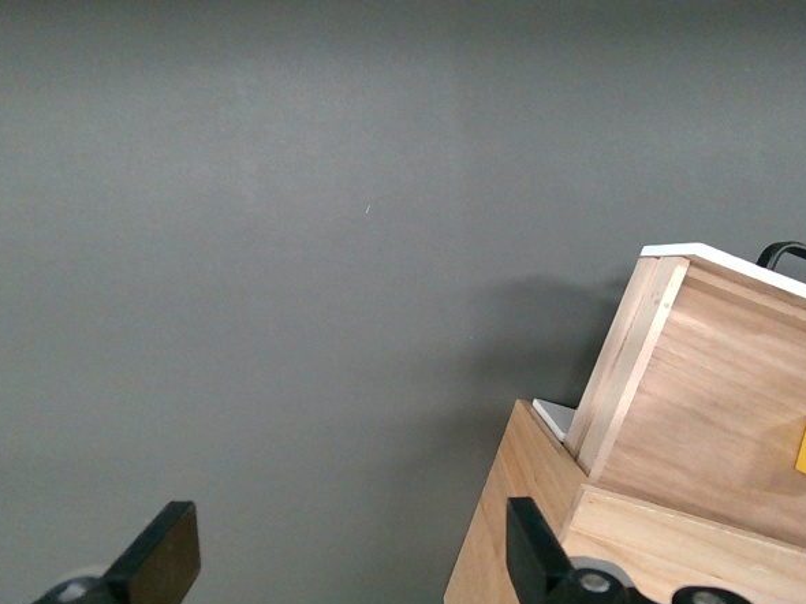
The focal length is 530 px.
(1) How distant is the box located at 712,451 from the gripper fingertips? A rough figure will do.
Solution: about 42 cm
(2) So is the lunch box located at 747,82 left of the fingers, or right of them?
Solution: not in frame
